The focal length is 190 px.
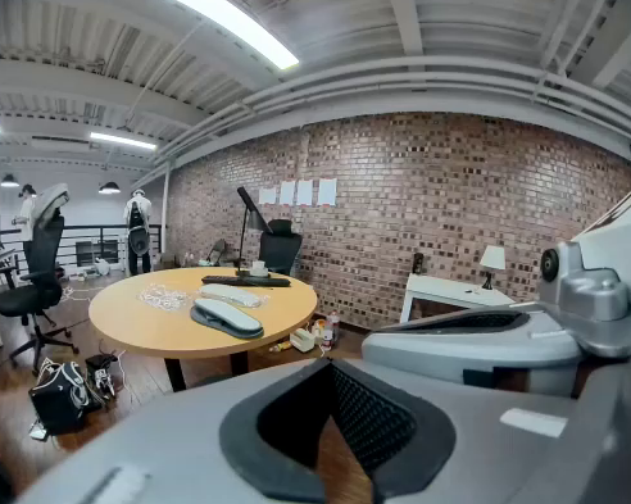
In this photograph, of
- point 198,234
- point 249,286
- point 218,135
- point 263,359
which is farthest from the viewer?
point 198,234

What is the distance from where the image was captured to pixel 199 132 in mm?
2894

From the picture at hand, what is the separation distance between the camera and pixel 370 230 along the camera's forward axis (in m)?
1.945

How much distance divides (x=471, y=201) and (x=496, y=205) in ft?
0.821

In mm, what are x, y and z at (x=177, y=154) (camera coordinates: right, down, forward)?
(-3437, -2459, 4053)

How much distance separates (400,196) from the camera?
177.8cm

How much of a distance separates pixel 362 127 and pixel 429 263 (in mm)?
1628

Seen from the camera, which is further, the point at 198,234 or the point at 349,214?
the point at 198,234

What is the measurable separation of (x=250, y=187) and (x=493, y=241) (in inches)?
120.86

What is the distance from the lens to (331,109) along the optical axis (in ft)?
6.909

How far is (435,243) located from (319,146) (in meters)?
1.698

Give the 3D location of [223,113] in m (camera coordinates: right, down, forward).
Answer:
(-1.307, -1.968, 2.316)

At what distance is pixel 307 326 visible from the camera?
2122mm

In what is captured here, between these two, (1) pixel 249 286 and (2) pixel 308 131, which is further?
(2) pixel 308 131

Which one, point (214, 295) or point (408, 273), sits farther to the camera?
point (408, 273)

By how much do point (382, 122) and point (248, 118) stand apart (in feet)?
6.159

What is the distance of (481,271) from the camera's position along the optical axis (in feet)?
4.659

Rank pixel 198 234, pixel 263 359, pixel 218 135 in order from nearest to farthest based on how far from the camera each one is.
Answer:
1. pixel 263 359
2. pixel 218 135
3. pixel 198 234

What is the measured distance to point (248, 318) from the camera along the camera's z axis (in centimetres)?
53.4

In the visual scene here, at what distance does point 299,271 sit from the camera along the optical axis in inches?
94.26

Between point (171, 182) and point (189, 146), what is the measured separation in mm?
1268

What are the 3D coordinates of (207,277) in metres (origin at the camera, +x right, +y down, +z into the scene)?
(-0.554, 0.125, 0.919)

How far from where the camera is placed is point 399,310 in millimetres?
1806
